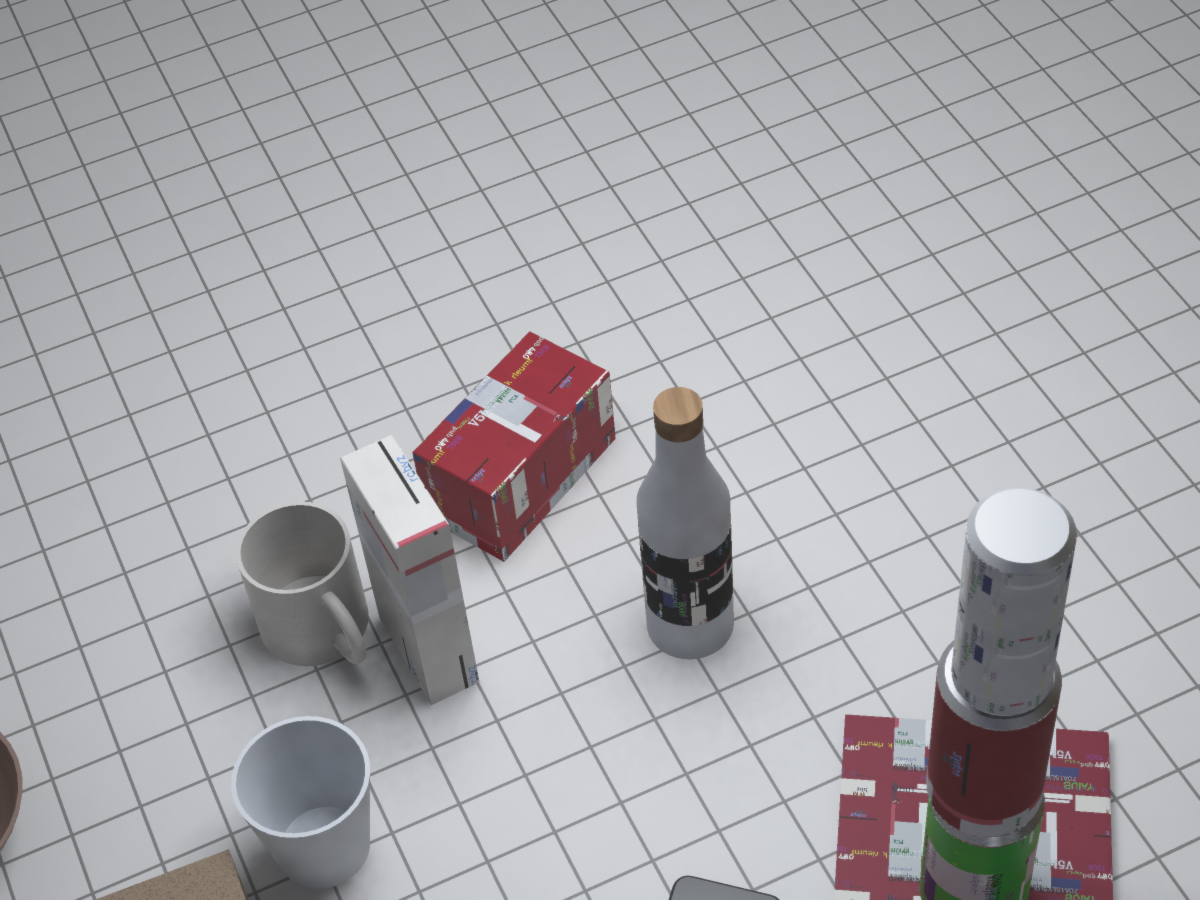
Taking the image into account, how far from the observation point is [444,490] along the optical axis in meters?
1.542

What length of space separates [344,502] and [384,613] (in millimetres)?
128

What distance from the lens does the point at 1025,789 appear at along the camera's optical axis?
1.217 metres

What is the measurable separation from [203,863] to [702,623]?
359 millimetres

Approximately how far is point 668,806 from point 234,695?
0.309 metres

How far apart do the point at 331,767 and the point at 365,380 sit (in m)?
0.369

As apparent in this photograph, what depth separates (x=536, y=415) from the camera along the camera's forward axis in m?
1.545

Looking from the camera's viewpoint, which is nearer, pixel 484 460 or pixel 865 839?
pixel 865 839

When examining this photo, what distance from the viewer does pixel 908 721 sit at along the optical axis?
1447 millimetres

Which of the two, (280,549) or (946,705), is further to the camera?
(280,549)

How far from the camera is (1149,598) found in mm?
1507

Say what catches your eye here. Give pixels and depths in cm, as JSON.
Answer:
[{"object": "box", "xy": [517, 444], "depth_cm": 152.9}, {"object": "mug", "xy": [301, 561], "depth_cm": 154.5}]

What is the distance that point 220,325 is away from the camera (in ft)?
5.656

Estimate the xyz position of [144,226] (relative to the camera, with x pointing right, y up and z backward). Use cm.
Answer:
(-37.0, 18.2, -179.9)

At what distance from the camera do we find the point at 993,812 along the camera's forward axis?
122.8 cm

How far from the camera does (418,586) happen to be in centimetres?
139.0

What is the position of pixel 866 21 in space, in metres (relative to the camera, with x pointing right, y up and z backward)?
(0.229, 0.368, -1.901)

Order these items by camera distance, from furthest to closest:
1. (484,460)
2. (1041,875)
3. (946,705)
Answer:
(484,460), (1041,875), (946,705)
